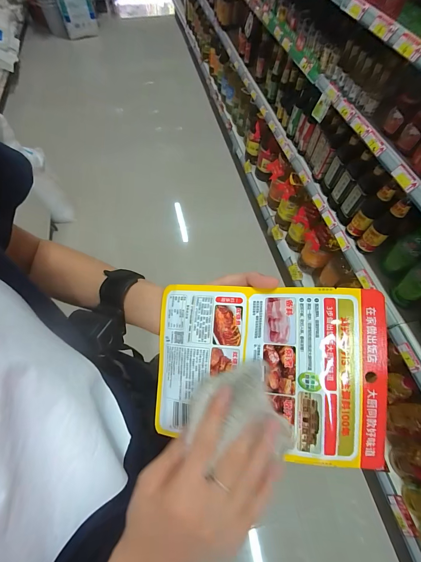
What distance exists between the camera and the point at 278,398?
0.792ft

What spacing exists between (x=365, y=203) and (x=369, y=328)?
1.00m

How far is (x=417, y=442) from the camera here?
1.05m

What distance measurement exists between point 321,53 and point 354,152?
412mm

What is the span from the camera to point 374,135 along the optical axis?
899 millimetres

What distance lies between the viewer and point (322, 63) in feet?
3.61

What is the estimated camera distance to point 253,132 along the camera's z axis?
1.92 meters

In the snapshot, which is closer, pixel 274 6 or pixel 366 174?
pixel 366 174

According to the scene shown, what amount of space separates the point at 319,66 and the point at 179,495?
145.1 cm

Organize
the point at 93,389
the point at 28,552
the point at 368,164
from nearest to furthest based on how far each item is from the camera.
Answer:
the point at 28,552 → the point at 93,389 → the point at 368,164

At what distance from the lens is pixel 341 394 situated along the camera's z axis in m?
0.23

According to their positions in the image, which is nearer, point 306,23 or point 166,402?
point 166,402

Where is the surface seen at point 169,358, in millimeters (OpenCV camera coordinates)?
(-42, 78, 276)

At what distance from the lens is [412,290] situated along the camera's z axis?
93.8 centimetres

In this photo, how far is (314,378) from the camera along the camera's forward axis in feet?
0.76

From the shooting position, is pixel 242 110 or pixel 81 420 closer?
pixel 81 420

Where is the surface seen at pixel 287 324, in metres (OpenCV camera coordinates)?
(0.070, 0.039, 0.249)

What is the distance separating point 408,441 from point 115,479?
1355mm

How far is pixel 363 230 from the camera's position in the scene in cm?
108.8

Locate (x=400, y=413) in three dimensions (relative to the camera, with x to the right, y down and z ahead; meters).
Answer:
(0.735, 0.511, 1.062)

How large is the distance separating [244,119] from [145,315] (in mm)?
2246

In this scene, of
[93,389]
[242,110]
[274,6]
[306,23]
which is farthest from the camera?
[242,110]

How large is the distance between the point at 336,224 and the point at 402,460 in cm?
99.4
